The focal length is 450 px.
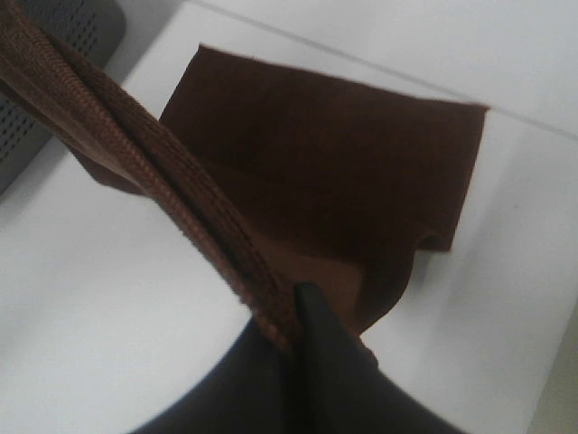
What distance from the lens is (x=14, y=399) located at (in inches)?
17.04

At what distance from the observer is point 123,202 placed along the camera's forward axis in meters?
0.47

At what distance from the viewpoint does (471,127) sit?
42.0 centimetres

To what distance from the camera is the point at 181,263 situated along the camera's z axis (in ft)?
1.43

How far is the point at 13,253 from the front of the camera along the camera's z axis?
47.7cm

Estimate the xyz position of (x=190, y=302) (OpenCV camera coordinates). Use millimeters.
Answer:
(-92, 94, 423)

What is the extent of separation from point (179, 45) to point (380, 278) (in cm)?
33.6

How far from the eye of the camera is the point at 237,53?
19.29 inches

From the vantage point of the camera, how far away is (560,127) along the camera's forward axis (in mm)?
407

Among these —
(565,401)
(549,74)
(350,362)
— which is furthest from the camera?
(549,74)

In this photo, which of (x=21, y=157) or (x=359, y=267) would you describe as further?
(x=21, y=157)

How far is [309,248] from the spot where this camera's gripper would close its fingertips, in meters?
0.28

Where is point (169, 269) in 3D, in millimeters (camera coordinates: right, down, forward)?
(-115, 66, 436)

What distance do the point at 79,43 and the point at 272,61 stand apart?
208 mm

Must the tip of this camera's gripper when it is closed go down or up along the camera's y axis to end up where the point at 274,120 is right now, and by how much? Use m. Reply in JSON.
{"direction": "up", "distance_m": 0.111}

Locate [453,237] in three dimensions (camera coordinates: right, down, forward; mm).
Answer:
(143, 31, 394)

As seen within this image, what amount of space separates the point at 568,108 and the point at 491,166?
88 mm

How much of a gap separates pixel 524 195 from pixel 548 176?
0.089ft

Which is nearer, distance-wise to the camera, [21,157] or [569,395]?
[569,395]

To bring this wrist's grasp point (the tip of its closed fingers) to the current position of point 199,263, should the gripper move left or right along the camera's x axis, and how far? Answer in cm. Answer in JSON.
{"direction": "left", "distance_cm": 8.6}

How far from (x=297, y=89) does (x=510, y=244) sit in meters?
0.24

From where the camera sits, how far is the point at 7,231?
48.6 cm

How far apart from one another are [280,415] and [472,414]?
0.35 meters

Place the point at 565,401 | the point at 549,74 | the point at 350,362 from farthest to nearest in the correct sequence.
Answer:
the point at 549,74, the point at 565,401, the point at 350,362

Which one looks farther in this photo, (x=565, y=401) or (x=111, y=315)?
(x=111, y=315)

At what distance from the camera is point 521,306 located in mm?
370

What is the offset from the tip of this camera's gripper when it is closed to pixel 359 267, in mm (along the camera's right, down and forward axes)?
(61, 25, 269)
